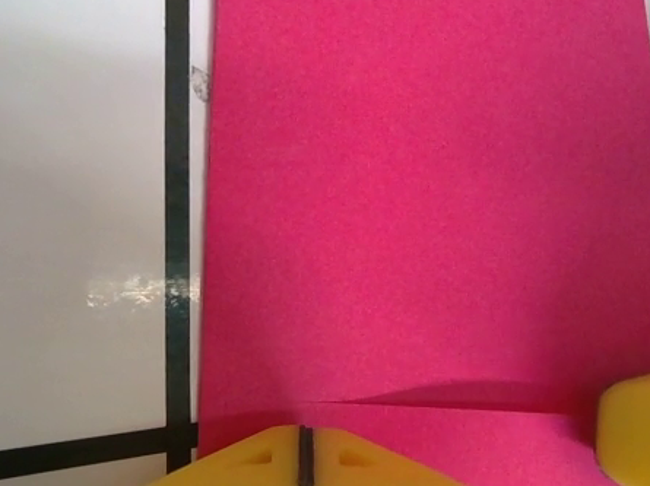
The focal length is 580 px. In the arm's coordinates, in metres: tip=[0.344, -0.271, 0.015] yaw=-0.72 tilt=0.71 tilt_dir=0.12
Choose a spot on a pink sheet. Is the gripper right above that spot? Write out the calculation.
Pink sheet: pixel (444, 228)
Where the gripper would land: (291, 449)
Offset right in the picture ≈ 0.034 m
Offset up in the picture ≈ 0.039 m
Picture right, in the arm's axes = (cos(yaw), sin(yaw)) = (cos(-0.72), sin(-0.72)) = (0.752, -0.659)
Picture up, in the arm's axes = (-sin(yaw), cos(yaw)) = (0.659, 0.752)
Move = offset right · picture right + offset up · picture up = 0.034 · (0.752, -0.659) + 0.039 · (0.659, 0.752) = (0.051, 0.007) m
Target = tip + move = (0.344, -0.271) + (0.051, 0.007) = (0.395, -0.264) m
Length of the move = √(0.051² + 0.007²) = 0.051 m
Lined up (within 0.02 m)? 0.051 ≥ 0.02, so no
